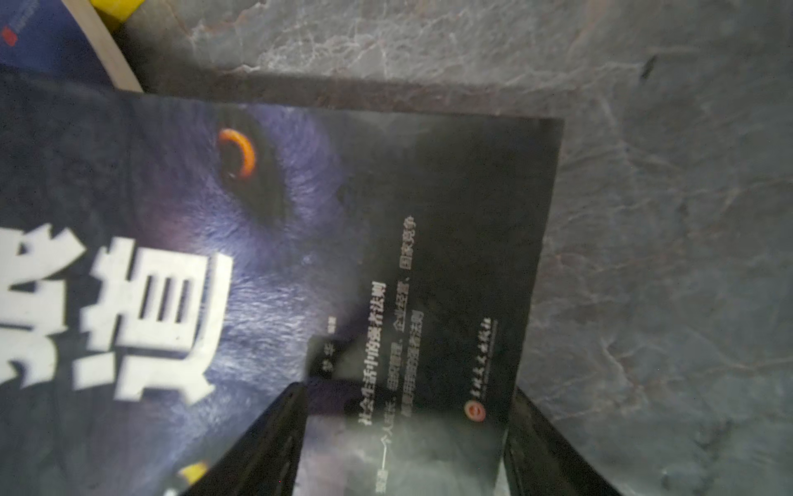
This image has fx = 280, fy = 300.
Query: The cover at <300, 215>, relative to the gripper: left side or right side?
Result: Left
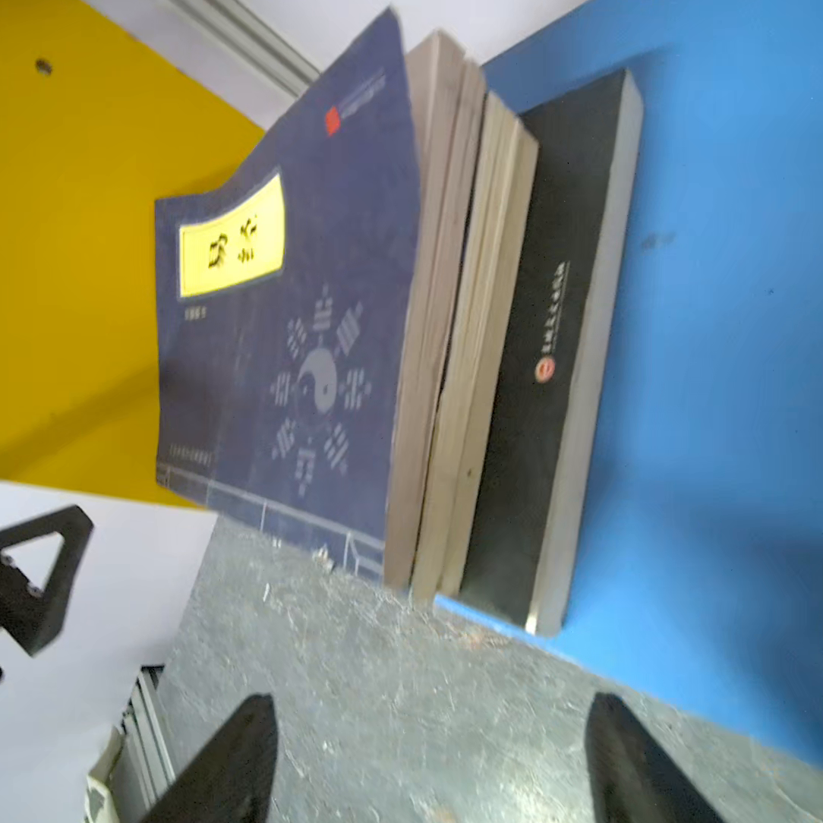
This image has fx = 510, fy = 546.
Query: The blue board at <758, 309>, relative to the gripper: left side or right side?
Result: Right
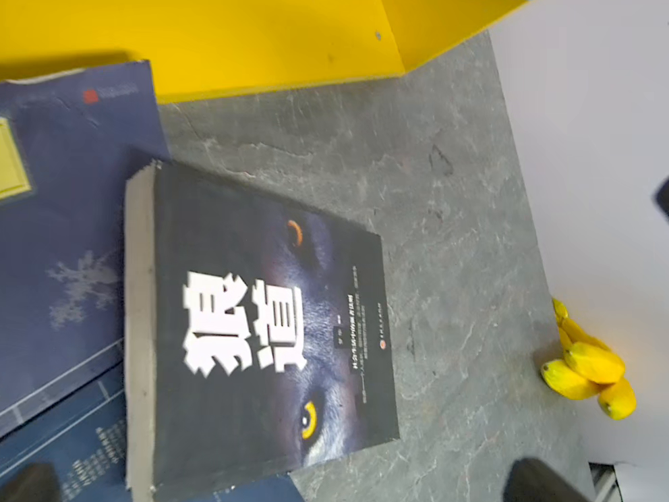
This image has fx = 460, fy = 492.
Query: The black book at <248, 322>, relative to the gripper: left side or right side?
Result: Left
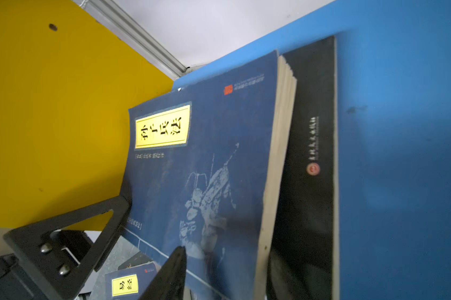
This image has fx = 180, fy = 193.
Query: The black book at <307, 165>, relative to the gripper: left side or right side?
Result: Right
